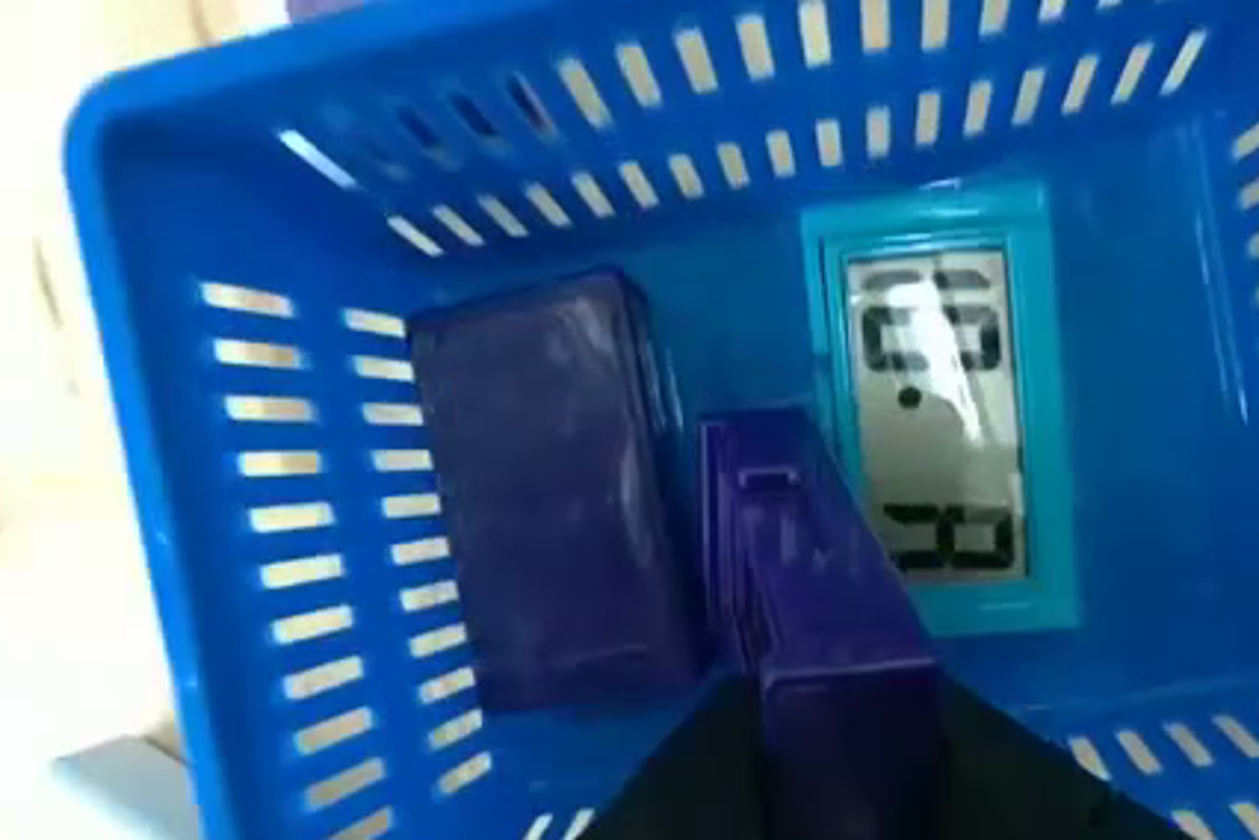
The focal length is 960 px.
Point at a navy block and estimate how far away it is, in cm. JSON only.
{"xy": [814, 604], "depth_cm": 8.7}
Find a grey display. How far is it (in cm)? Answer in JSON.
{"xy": [935, 400], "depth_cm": 13.4}
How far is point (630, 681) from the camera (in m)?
0.138
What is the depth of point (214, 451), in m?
0.111
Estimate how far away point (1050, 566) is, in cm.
13.4
